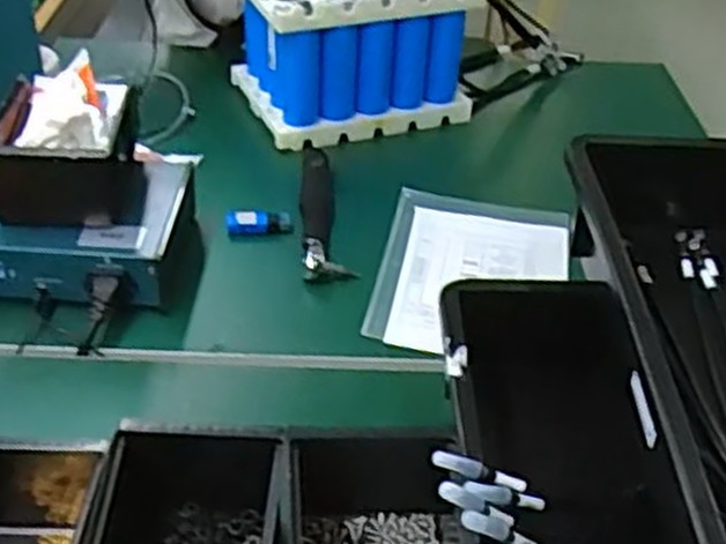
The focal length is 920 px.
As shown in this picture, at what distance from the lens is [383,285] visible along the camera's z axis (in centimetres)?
80.0

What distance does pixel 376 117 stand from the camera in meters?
1.008

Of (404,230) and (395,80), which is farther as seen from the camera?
(395,80)

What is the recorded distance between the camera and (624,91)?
115.8cm

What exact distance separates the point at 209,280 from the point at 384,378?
190mm

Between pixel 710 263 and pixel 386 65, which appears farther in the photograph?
pixel 386 65

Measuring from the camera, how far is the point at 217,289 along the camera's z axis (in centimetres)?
78.8

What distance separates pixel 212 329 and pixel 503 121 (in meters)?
0.540

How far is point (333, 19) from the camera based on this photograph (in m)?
0.918

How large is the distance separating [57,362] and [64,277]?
0.073 metres

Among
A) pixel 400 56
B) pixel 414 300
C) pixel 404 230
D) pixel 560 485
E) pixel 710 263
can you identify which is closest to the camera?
pixel 560 485

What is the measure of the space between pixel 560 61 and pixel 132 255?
655 millimetres

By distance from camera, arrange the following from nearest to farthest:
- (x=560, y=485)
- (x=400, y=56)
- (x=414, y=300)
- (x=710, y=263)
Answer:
(x=560, y=485), (x=710, y=263), (x=414, y=300), (x=400, y=56)

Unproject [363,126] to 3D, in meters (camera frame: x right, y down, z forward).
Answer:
(0.001, -0.159, 1.003)

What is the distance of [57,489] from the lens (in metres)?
0.585

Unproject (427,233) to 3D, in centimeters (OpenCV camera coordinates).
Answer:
(6.0, -3.6, 85.8)

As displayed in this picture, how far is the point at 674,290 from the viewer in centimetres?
67.3

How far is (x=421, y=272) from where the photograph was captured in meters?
0.817

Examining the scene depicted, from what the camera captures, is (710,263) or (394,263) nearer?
(710,263)

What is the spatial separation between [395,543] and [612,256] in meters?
0.228

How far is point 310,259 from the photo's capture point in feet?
2.603

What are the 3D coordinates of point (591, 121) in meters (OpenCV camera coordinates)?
(0.282, -0.186, 1.139)

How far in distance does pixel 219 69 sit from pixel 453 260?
474 mm
